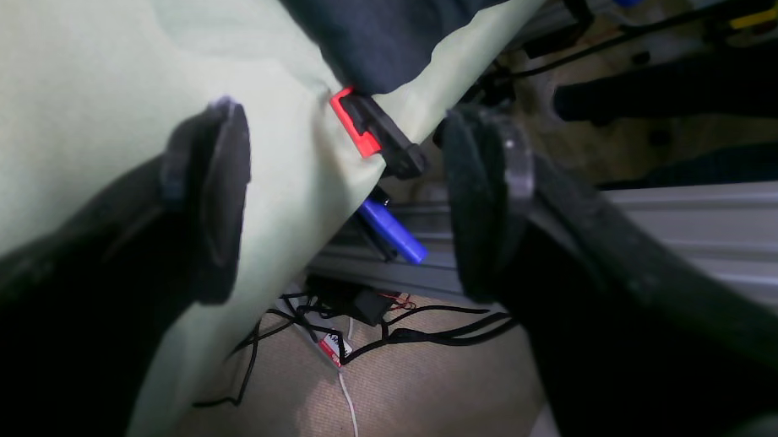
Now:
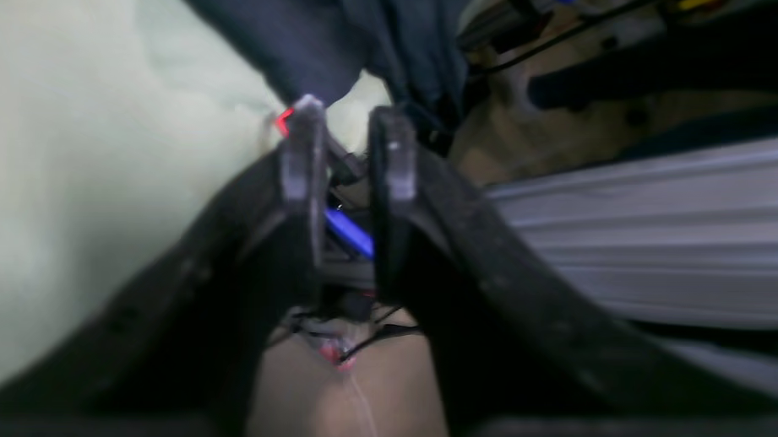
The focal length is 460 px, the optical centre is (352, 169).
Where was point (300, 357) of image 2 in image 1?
[297, 348]
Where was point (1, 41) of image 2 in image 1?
out of view
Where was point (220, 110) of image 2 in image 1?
[271, 82]
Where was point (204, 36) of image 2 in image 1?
out of view
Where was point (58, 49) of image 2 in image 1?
out of view
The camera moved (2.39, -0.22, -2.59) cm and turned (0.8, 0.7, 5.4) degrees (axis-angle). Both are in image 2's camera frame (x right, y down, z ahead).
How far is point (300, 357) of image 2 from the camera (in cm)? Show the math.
In image 1: (297, 348)
Lens distortion: small
Without the rotation = (297, 348) rotated by (-0.8, -0.7, -5.4) degrees = (308, 360)
Shift in x = 308 - 300 = 8 px, too small to triangulate
Depth by eye ≈ 98.7 cm
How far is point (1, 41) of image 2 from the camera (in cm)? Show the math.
In image 1: out of view, so can't triangulate
Depth by eye ≈ 18.0 cm
